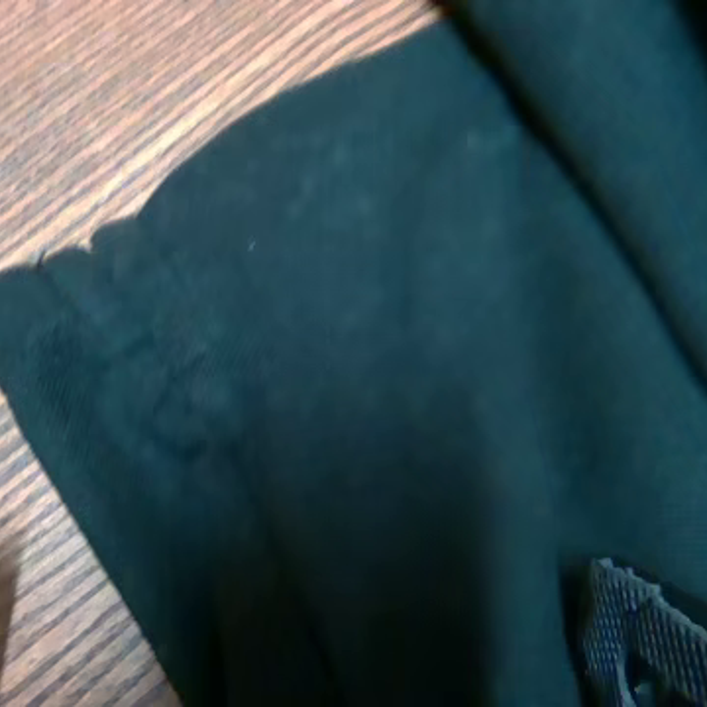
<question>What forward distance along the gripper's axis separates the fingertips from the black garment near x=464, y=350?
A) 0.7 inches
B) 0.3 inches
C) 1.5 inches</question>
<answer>C</answer>
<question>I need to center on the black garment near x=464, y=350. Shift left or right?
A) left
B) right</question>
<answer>B</answer>
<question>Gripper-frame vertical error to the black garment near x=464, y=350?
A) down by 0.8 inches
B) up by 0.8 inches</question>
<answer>B</answer>
